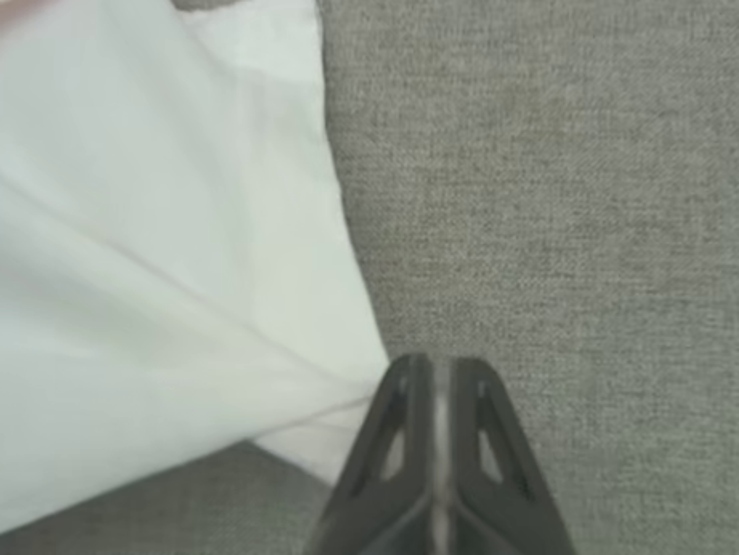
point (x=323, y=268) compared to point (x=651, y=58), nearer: Point (x=323, y=268)
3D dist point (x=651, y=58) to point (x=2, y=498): 14.7 cm
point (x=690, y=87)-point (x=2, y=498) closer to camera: Point (x=2, y=498)
